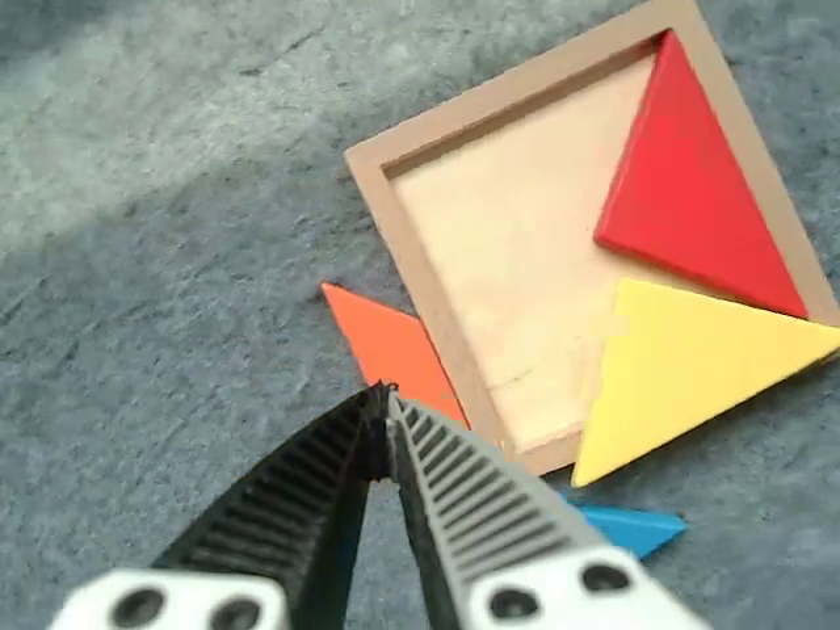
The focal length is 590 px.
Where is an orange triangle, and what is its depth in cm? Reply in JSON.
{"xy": [387, 344], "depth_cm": 19.0}
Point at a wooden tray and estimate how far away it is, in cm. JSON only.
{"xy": [525, 91], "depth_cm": 18.4}
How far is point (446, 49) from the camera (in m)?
0.194
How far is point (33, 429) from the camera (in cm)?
21.0
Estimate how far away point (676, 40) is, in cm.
17.9
